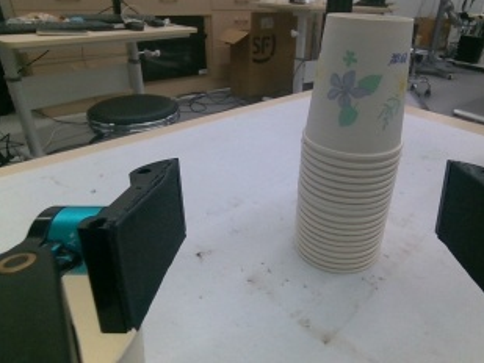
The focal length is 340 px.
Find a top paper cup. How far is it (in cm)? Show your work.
Location: (359, 86)
Endpoints: (351, 153), (366, 14)
Span in the image = √((366 - 351)² + (153 - 14)²) = 140 px
Real span ≈ 8.1 cm
Depth = focal length × real span / span in the image = 340 × 8.1 / 140 = 19.7 cm
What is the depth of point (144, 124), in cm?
114.4
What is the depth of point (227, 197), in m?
0.349
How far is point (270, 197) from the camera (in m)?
0.353
